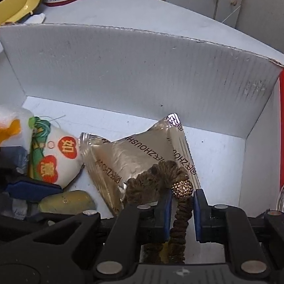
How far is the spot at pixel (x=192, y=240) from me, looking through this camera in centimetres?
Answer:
approximately 20.2 cm
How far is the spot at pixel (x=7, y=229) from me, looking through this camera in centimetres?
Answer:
approximately 10.9 cm
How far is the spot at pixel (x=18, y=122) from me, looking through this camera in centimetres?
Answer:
approximately 18.5 cm
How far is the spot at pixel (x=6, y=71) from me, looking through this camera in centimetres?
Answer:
approximately 24.3 cm
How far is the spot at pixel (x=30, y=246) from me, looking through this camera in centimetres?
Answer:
approximately 6.5 cm
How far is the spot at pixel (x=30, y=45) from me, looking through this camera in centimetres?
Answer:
approximately 21.7 cm
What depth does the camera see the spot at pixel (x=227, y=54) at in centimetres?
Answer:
approximately 16.8 cm
